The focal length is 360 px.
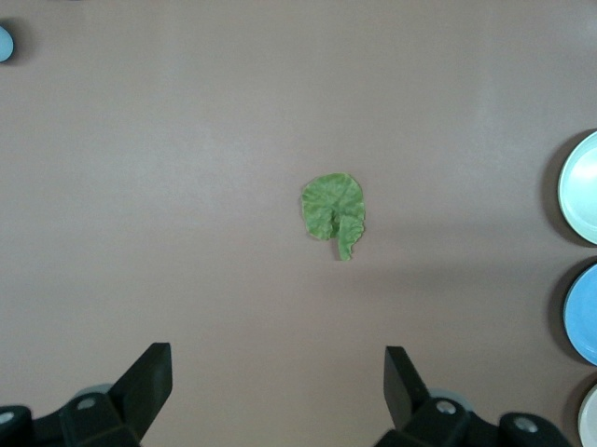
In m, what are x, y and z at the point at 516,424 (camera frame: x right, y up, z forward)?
(0.058, -0.053, 0.097)

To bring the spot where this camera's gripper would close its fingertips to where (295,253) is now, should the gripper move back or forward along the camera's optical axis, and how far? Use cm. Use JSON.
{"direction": "forward", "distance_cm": 46.0}

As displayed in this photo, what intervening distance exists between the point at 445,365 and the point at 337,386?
19.6 cm

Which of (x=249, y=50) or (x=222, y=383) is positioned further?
(x=222, y=383)

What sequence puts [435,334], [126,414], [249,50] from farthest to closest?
[435,334] > [249,50] > [126,414]

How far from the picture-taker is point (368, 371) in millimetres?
642

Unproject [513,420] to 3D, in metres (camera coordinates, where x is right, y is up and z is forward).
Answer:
(0.059, -0.054, 0.100)

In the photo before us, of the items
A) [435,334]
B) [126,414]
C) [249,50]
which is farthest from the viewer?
[435,334]

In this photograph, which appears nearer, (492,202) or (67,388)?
(492,202)

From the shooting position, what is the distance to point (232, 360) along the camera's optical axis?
0.65 meters

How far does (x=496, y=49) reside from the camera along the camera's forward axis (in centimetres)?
58.1

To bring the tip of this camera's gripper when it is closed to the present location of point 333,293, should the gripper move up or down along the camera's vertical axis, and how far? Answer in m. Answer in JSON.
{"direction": "down", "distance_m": 0.053}

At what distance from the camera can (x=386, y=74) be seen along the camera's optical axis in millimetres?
590

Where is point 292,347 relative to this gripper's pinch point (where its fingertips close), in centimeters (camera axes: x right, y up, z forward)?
(-0.6, -15.2, 47.7)

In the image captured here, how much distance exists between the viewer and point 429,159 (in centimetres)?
60.2

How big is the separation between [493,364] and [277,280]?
412 millimetres

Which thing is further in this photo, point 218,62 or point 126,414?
point 218,62

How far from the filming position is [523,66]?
583 millimetres

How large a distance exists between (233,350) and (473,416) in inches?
23.06

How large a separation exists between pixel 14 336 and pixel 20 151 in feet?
1.10

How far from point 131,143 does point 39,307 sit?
342mm

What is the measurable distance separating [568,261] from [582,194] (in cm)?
11.6

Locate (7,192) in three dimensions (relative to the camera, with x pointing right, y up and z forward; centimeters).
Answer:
(-51.2, 6.2, 62.5)

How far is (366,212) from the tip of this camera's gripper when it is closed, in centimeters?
47.4

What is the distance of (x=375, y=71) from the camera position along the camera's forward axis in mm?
589

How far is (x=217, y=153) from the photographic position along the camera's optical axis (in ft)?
2.00

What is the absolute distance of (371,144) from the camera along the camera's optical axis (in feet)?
1.98
